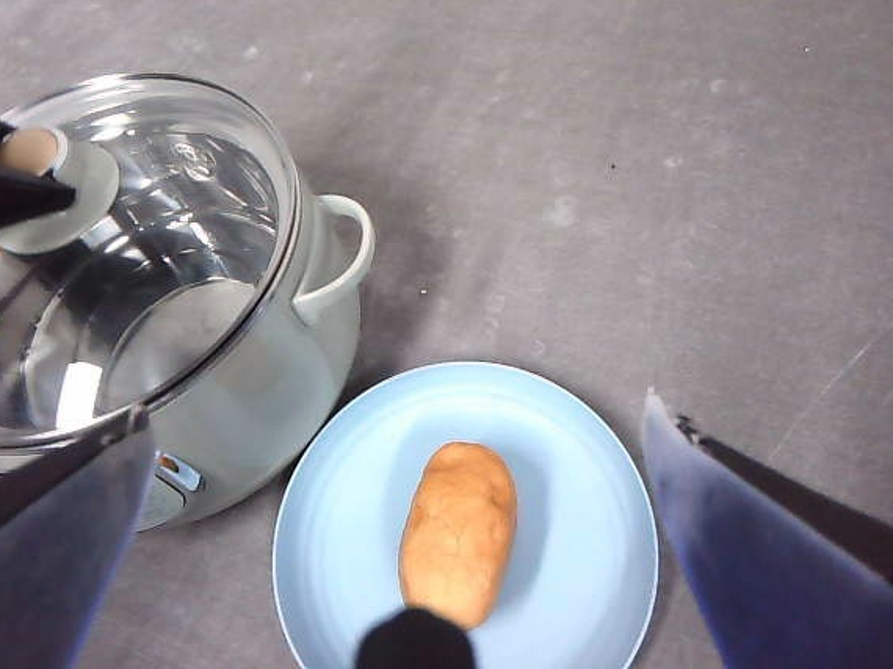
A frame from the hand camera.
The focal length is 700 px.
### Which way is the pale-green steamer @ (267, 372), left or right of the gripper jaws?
left

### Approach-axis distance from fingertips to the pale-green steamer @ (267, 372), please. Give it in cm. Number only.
20.5

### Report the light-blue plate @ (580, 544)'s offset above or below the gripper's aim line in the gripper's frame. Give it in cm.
18.7 down

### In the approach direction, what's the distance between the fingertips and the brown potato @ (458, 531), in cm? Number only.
15.6

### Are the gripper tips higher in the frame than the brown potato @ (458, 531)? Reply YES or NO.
YES.

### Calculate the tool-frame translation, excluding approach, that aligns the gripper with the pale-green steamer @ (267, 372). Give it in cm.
6.9 to the left / 9.6 down

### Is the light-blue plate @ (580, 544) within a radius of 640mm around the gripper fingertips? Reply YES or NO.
YES.

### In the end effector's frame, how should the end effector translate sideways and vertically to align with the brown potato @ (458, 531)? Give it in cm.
2.6 to the right / 15.6 down

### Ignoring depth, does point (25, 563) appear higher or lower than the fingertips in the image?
Lower.

